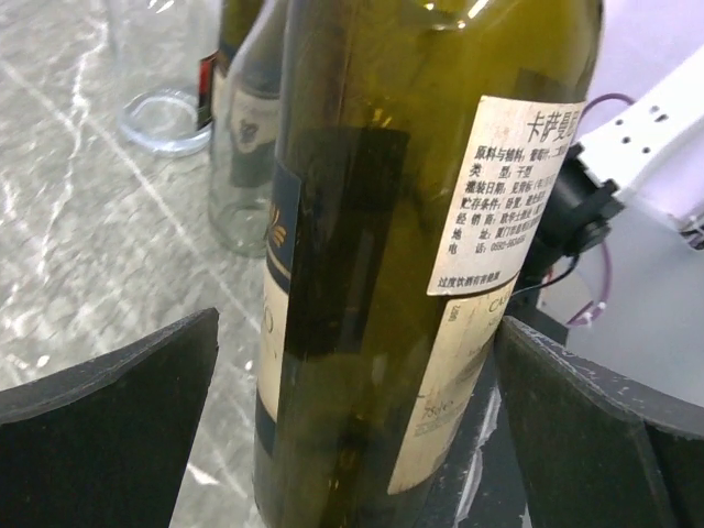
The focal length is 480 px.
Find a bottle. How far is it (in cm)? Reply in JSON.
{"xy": [435, 87], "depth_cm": 8.2}
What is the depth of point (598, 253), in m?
0.617
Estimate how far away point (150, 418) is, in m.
0.103
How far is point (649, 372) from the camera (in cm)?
52.5
